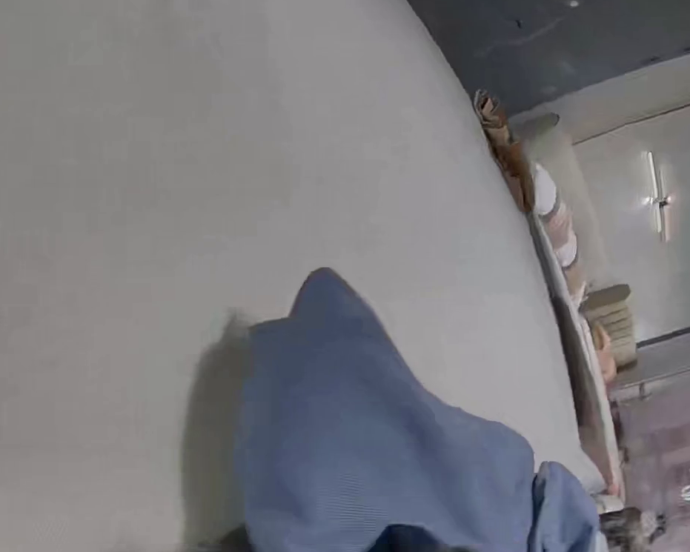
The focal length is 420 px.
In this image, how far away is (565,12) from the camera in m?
2.207

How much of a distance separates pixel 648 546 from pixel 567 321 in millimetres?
6303

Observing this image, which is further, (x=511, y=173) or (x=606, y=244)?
(x=606, y=244)

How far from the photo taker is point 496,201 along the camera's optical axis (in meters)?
0.749

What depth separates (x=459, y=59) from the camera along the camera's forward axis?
2.609m

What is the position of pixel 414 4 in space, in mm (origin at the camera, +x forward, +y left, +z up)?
(2347, -431, 1745)

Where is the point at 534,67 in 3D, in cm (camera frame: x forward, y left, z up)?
(256.3, -128.8, 149.7)

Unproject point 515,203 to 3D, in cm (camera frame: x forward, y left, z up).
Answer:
(106.5, -44.9, 20.5)

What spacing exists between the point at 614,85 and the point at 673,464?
5928 mm

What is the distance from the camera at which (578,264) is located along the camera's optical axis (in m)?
3.251

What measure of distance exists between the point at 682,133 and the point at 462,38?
197.3 cm

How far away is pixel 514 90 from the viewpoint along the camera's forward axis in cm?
271.8

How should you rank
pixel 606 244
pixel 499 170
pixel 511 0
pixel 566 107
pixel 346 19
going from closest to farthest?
pixel 346 19, pixel 499 170, pixel 511 0, pixel 566 107, pixel 606 244

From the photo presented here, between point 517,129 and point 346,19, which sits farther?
point 517,129

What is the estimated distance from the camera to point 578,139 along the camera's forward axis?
2.915 meters

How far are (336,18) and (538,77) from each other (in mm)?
2907

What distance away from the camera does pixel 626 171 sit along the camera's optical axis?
3031 millimetres

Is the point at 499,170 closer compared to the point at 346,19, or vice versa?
the point at 346,19

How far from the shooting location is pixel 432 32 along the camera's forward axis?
247.9cm

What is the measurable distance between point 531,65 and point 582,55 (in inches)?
14.82

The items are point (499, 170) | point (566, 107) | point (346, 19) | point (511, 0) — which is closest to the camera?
point (346, 19)

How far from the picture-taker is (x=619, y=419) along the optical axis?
6015mm

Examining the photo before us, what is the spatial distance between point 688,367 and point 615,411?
1556mm
